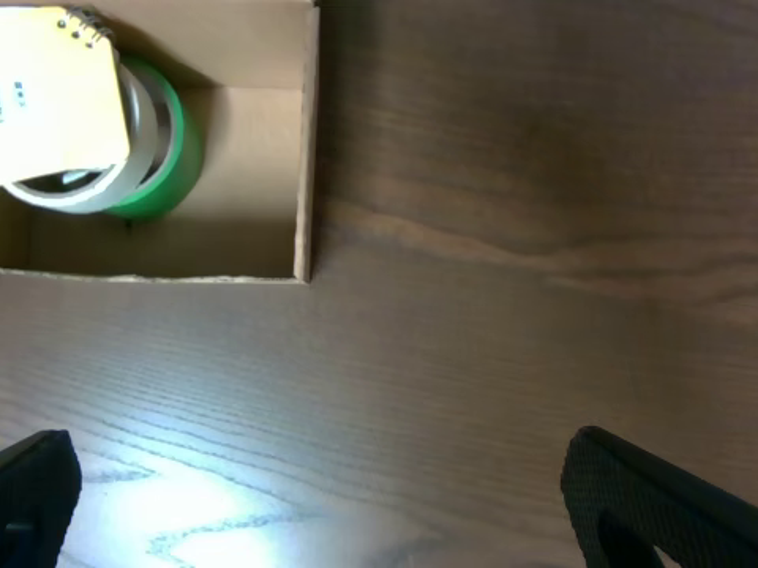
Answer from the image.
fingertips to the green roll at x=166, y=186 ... 241 millimeters
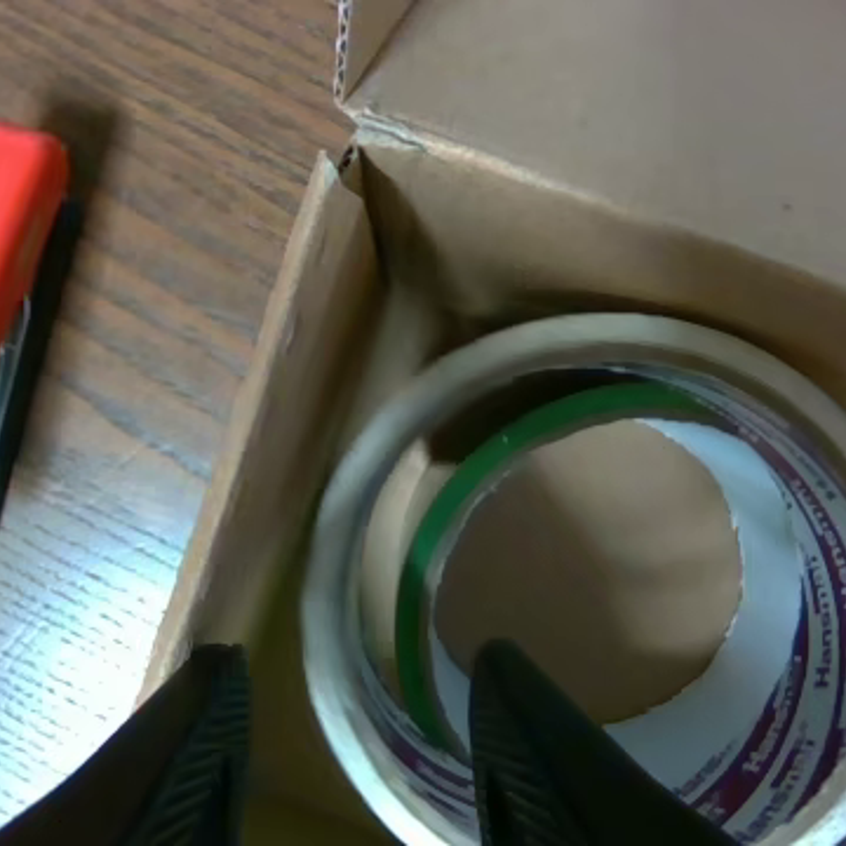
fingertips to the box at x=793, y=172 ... 87 millimeters
